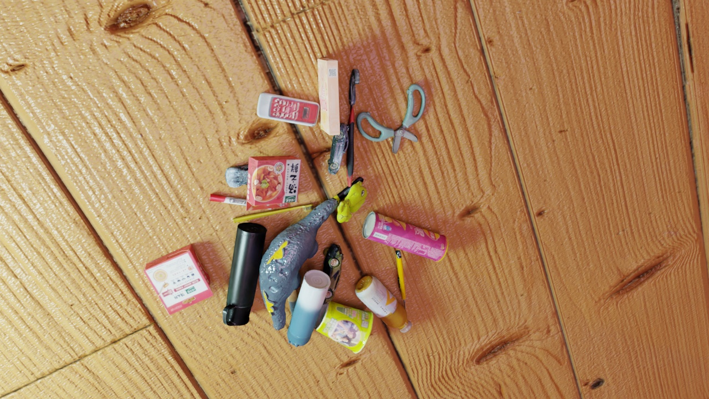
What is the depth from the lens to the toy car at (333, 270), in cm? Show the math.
Opposite edges: (333, 243), (330, 301)
Actual span across the line of sight ≈ 14.3 cm
Span in pixels = √((333 - 330)² + (301 - 243)²) = 58 px
Focal length ≈ 510 px
Distance = focal length · actual span / span in pixels = 510 · 14.3 / 58 = 125.7 cm
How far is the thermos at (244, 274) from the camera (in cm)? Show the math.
Opposite edges: (253, 222), (235, 325)
Actual span across the line of sight ≈ 24.5 cm
Span in pixels = √((253 - 235)² + (325 - 222)²) = 105 px
Distance = focal length · actual span / span in pixels = 510 · 24.5 / 105 = 119.0 cm
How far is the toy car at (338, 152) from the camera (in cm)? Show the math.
Opposite edges: (343, 123), (333, 174)
Actual span across the line of sight ≈ 12.0 cm
Span in pixels = √((343 - 333)² + (174 - 123)²) = 52 px
Distance = focal length · actual span / span in pixels = 510 · 12.0 / 52 = 117.7 cm
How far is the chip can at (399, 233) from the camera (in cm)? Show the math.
Opposite edges: (363, 223), (446, 250)
Actual span across the line of sight ≈ 21.8 cm
Span in pixels = √((446 - 363)² + (250 - 223)²) = 87 px
Distance = focal length · actual span / span in pixels = 510 · 21.8 / 87 = 127.8 cm
